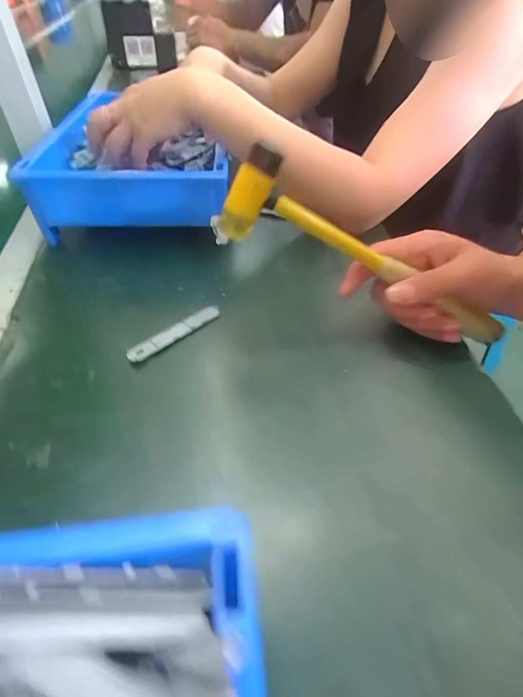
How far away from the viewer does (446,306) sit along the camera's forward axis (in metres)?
0.321

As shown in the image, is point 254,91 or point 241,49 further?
point 241,49

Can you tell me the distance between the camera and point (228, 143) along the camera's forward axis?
481 mm

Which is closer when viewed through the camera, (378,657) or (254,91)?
(378,657)

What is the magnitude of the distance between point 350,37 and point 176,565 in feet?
2.517

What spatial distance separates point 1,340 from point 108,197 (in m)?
0.173

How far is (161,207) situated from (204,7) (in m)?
1.182

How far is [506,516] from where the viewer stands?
0.243 meters

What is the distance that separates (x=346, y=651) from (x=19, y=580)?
6.72 inches

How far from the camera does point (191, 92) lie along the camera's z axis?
0.400m

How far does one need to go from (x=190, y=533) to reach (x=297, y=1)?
57.91 inches

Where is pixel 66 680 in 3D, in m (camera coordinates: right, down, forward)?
(-0.058, 0.099, 0.112)

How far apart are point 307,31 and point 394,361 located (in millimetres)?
1118

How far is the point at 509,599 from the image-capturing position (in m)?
0.211

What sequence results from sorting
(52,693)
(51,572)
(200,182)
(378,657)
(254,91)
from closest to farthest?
(52,693)
(51,572)
(378,657)
(200,182)
(254,91)

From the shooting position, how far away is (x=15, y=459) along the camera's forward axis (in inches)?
10.31

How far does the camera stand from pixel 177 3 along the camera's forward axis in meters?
1.303

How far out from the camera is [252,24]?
132.4cm

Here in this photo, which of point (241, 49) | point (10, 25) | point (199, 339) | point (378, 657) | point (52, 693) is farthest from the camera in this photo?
point (241, 49)

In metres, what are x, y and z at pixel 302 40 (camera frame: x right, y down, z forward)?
(0.110, -0.825, 1.072)

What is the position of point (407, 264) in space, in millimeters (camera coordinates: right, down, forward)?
(117, -67, 316)

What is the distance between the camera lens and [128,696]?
10.9 centimetres
